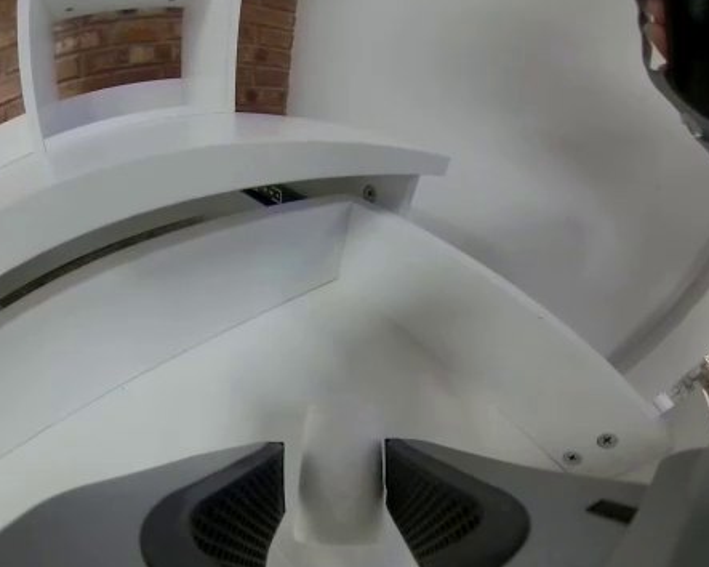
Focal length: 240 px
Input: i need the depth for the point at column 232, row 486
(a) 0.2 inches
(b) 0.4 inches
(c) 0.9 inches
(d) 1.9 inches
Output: d
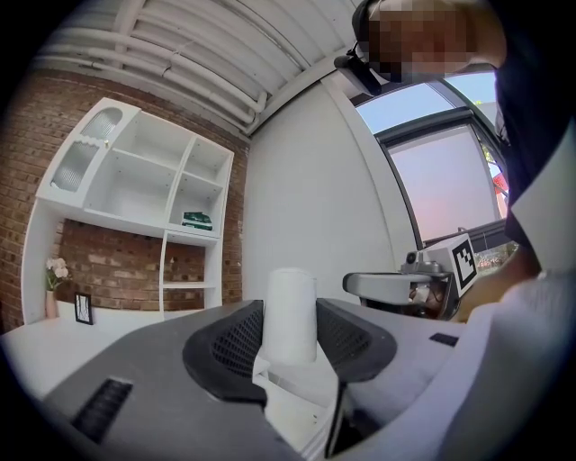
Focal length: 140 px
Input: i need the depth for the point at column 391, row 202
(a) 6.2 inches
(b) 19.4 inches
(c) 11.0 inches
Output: b
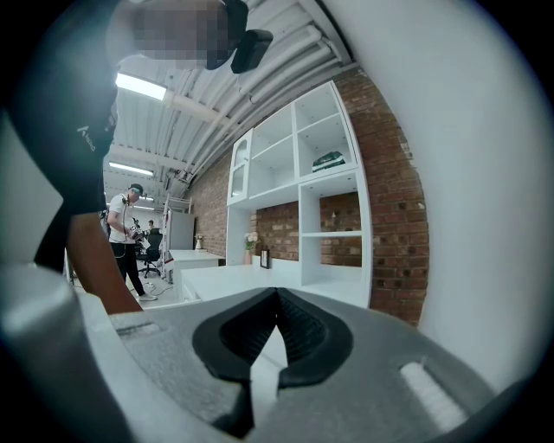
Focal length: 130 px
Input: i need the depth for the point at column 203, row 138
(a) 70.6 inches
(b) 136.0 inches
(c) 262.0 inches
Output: a
